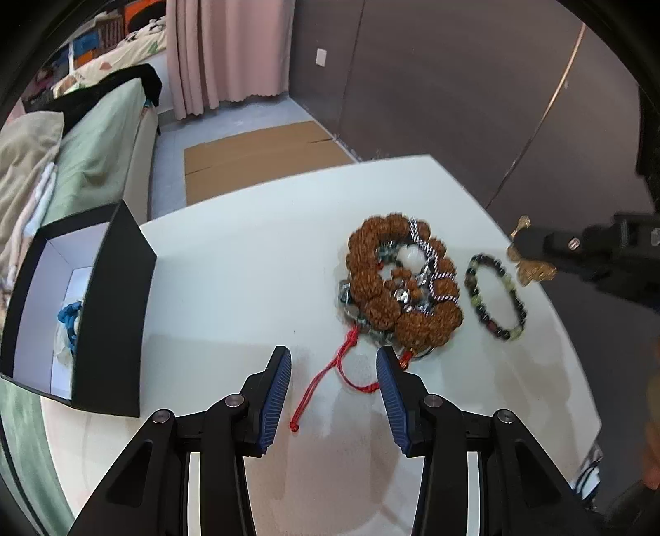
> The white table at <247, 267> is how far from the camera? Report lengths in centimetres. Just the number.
16.2
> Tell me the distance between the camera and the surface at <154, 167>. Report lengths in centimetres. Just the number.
85.9
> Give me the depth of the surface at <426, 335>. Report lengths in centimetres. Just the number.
13.0
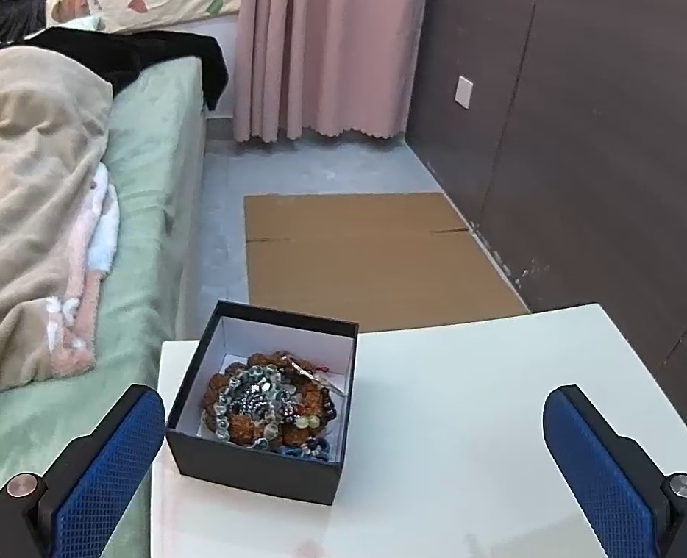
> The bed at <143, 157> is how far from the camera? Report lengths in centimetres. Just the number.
63.4
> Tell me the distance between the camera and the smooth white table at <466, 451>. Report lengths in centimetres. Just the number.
31.1
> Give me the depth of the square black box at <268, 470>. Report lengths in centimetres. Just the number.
24.7
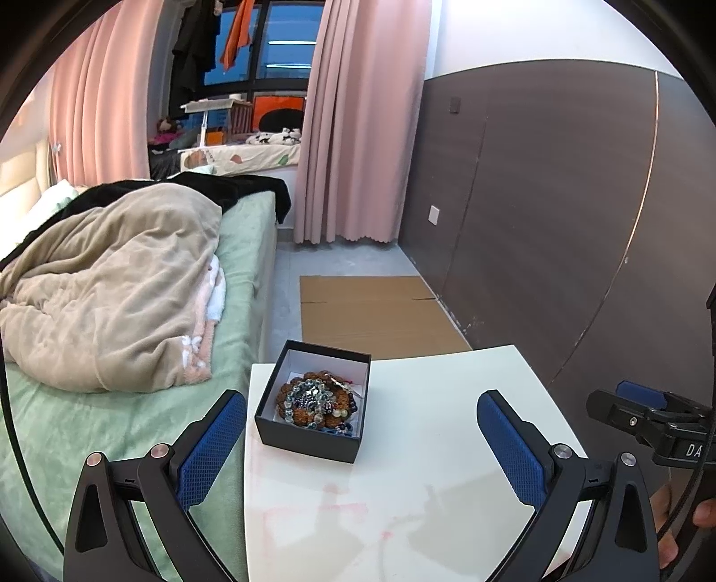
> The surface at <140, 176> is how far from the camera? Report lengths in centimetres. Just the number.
114.2
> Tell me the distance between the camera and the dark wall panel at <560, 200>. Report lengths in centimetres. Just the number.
61.4
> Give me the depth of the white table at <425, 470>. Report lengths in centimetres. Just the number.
26.6
